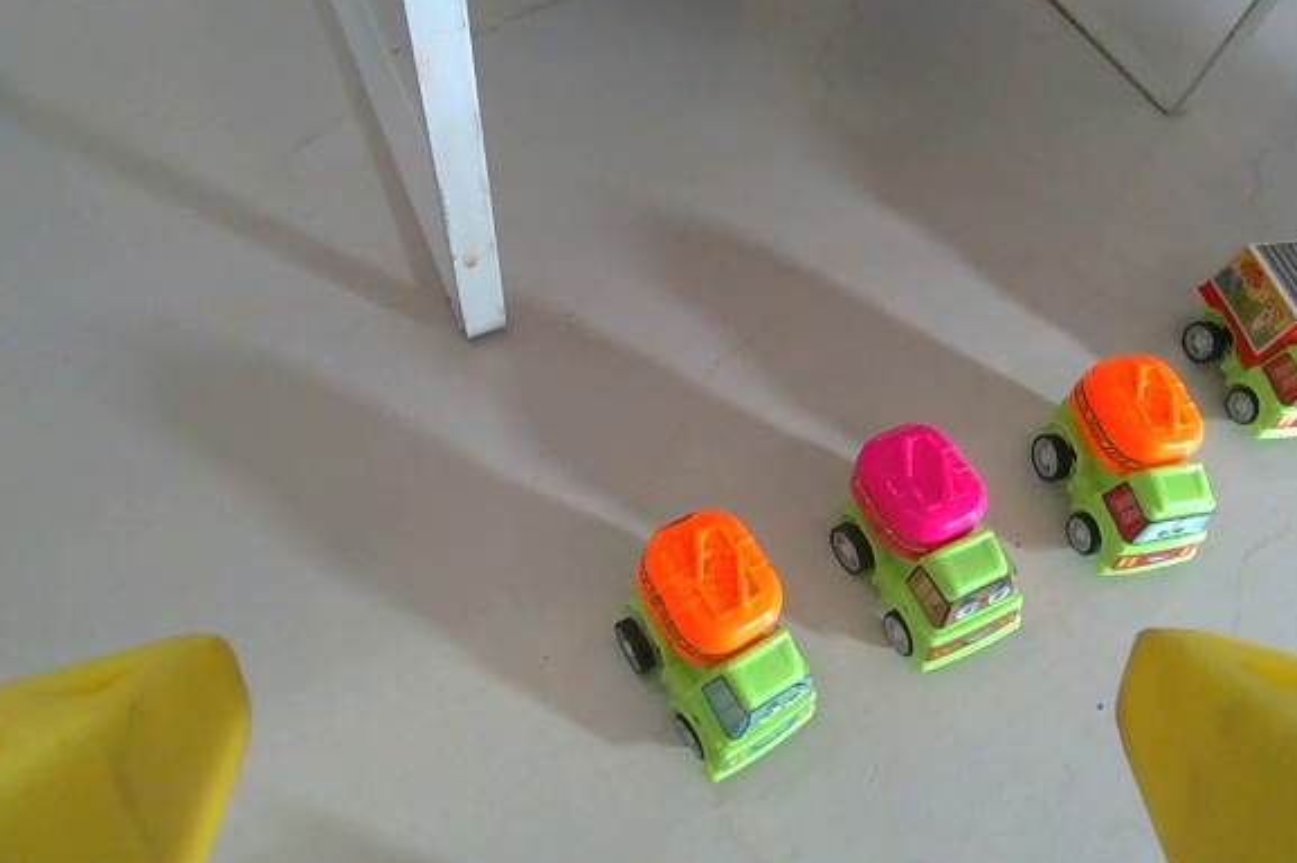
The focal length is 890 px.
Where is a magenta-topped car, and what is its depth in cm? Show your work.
Pixel: (942, 574)
Opposite edges: (870, 442), (975, 651)
Apparent size = sqrt((975 - 870)^2 + (651 - 442)^2) = 234 px
True size ≈ 5.4 cm
Distance = focal length * true size / apparent size = 890 * 5.4 / 234 = 20.5 cm
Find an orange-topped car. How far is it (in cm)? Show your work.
Pixel: (1122, 441)
Opposite edges: (1086, 375), (1174, 562)
Apparent size = sqrt((1174 - 1086)^2 + (562 - 375)^2) = 207 px
True size ≈ 5.3 cm
Distance = focal length * true size / apparent size = 890 * 5.3 / 207 = 22.8 cm
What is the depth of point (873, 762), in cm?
20.0
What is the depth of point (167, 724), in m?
0.082
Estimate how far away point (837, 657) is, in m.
0.213
